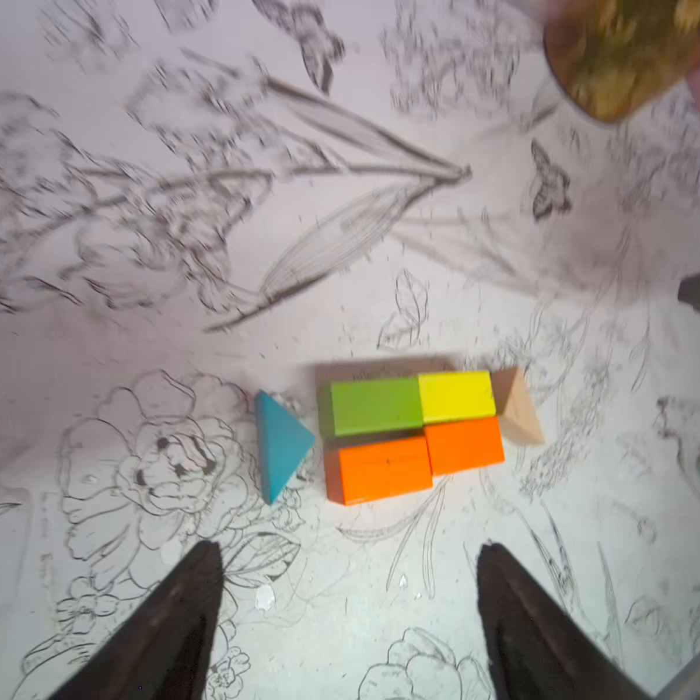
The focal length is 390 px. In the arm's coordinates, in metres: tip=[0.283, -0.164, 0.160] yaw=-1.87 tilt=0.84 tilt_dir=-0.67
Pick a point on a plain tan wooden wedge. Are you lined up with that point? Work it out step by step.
Plain tan wooden wedge: at (518, 409)
Where the gripper would land, going straight down: (256, 511)
Offset right in the picture: about 0.175 m
Offset up in the picture: about 0.060 m
Picture right, in the arm's axes = (cos(yaw), sin(yaw)) = (cos(-1.87), sin(-1.87)) = (-0.295, -0.956)
Picture up, in the arm's axes = (-sin(yaw), cos(yaw)) = (0.956, -0.295)
Move = offset right * picture right + offset up * picture up = 0.175 * (-0.295, -0.956) + 0.060 * (0.956, -0.295) = (0.006, -0.185) m
Goal = tip + move = (0.283, -0.164) + (0.006, -0.185) = (0.289, -0.349) m
Distance to move = sqrt(0.006^2 + (-0.185)^2) = 0.185 m
Lined up (within 0.02 m)? 0.185 >= 0.02, so no
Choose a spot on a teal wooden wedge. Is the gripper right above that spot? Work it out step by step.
Teal wooden wedge: at (282, 445)
Where the gripper would land, going straight down: (256, 511)
Offset right in the picture: about 0.006 m
Offset up in the picture: about 0.033 m
Picture right, in the arm's axes = (cos(yaw), sin(yaw)) = (cos(-1.87), sin(-1.87)) = (-0.295, -0.956)
Picture up, in the arm's axes = (-sin(yaw), cos(yaw)) = (0.956, -0.295)
Move = offset right * picture right + offset up * picture up = 0.006 * (-0.295, -0.956) + 0.033 * (0.956, -0.295) = (0.030, -0.015) m
Goal = tip + move = (0.283, -0.164) + (0.030, -0.015) = (0.313, -0.179) m
Distance to move = sqrt(0.030^2 + (-0.015)^2) = 0.034 m
Lined up (within 0.02 m)? 0.034 >= 0.02, so no
